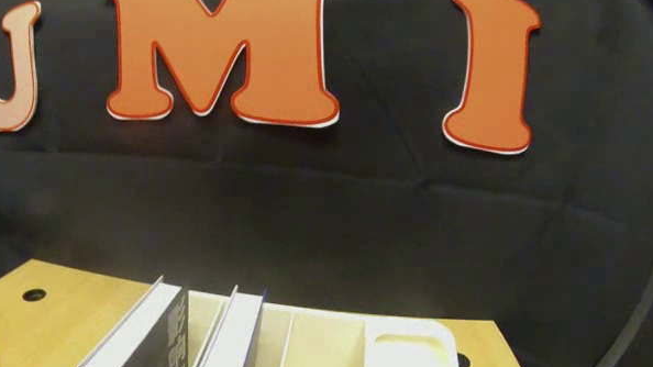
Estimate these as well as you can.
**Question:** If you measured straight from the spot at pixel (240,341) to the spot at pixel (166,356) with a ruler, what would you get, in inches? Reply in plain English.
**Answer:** The distance separating the spot at pixel (240,341) and the spot at pixel (166,356) is roughly 3.6 inches.

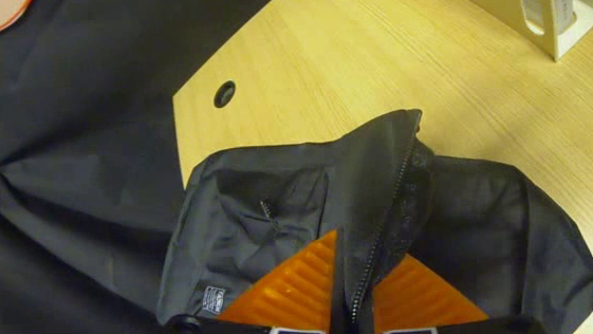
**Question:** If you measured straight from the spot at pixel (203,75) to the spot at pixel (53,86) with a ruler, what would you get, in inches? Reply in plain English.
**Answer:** The distance separating the spot at pixel (203,75) and the spot at pixel (53,86) is roughly 13.2 inches.

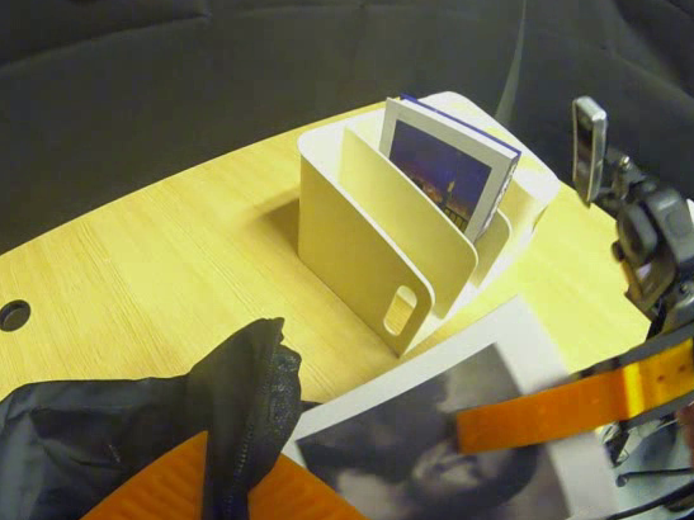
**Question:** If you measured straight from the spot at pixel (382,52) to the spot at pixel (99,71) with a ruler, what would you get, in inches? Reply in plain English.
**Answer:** The distance separating the spot at pixel (382,52) and the spot at pixel (99,71) is roughly 22.5 inches.

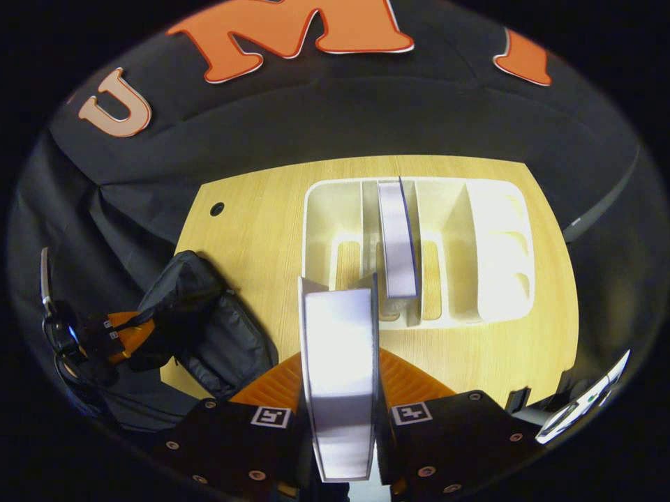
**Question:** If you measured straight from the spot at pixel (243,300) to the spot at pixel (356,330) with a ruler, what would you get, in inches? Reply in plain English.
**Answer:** The distance separating the spot at pixel (243,300) and the spot at pixel (356,330) is roughly 17.8 inches.

